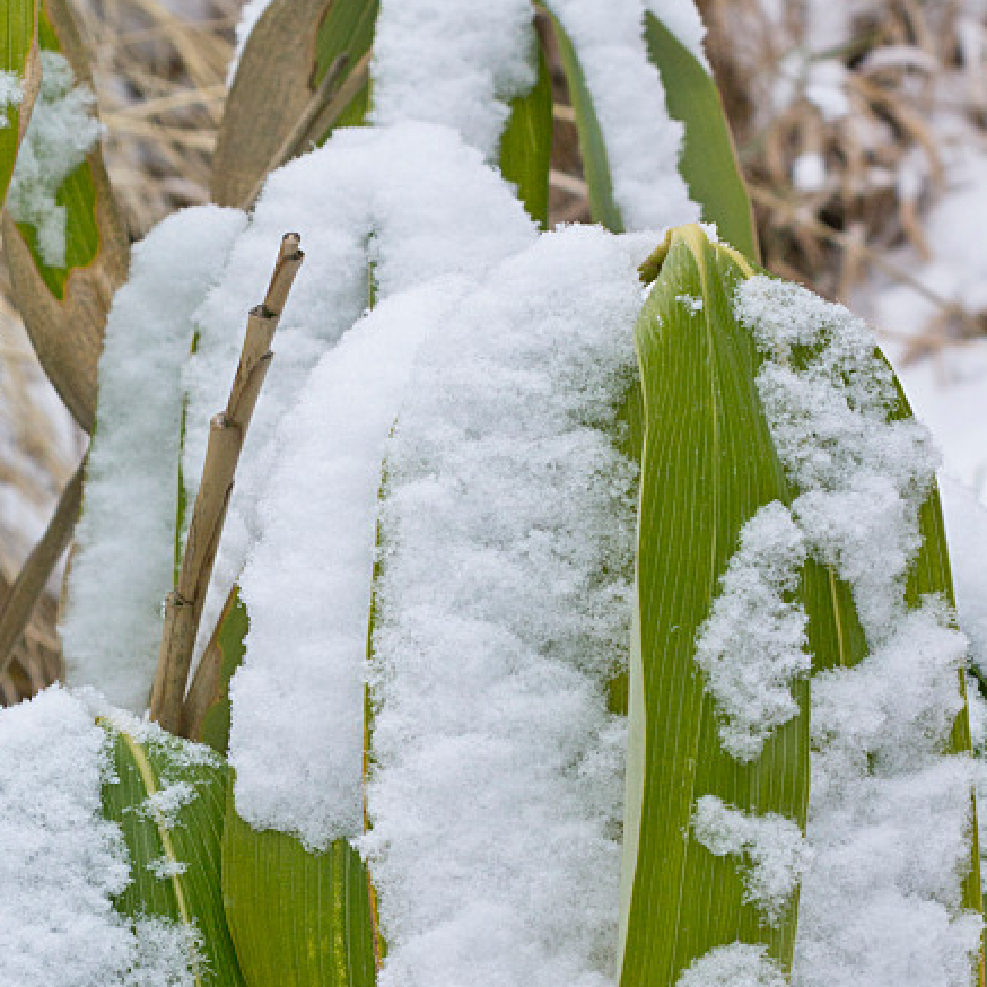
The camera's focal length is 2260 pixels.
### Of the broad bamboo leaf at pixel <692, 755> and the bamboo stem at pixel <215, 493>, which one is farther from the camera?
the bamboo stem

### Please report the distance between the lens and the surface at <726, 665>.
0.428 meters

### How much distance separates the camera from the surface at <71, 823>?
0.486 meters

